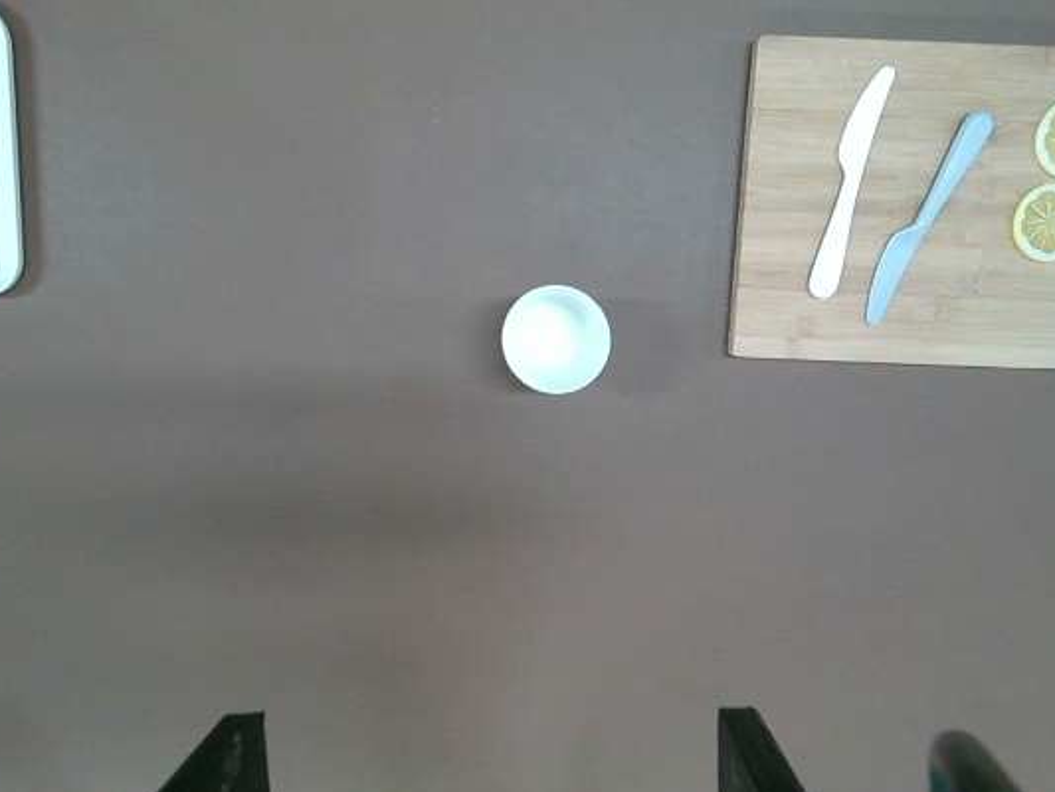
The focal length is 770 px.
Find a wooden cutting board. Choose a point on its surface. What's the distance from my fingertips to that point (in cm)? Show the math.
Where the fingertips would meet: pixel (492, 721), depth ≈ 16.4 cm
Wooden cutting board: pixel (976, 305), depth ≈ 60.8 cm
Ahead = object depth - fingertip depth = 60.8 - 16.4 = 44.4 cm
Right of the fingertips ≈ 35.8 cm
Down from the fingertips ≈ -16.9 cm
Straight-line distance = sqrt(ahead^2 + right^2 + down^2) = sqrt(44.4^2 + 35.8^2 + (-16.9)^2) = 59.5 cm
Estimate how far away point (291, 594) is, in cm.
66.4
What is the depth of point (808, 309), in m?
0.607
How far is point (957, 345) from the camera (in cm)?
61.5
